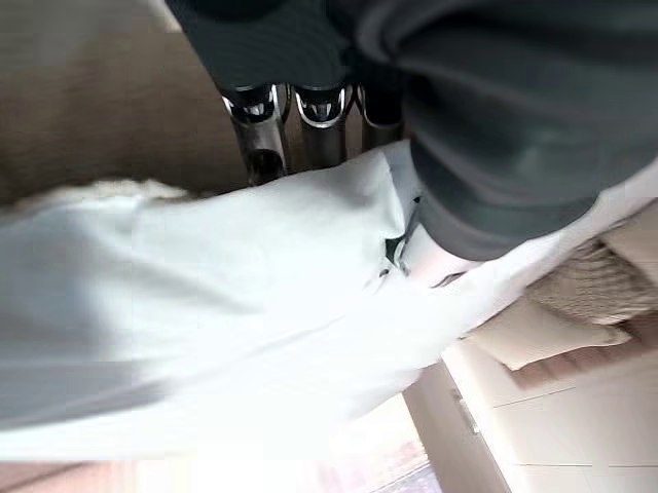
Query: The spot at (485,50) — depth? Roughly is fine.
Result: 7 centimetres
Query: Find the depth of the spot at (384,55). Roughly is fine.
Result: 8 centimetres
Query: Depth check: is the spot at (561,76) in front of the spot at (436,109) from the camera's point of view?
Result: yep
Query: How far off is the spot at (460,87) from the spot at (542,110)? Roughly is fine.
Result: 2 centimetres
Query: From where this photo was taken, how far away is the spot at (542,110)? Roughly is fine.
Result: 7 centimetres
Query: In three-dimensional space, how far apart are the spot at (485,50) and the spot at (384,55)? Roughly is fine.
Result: 3 centimetres
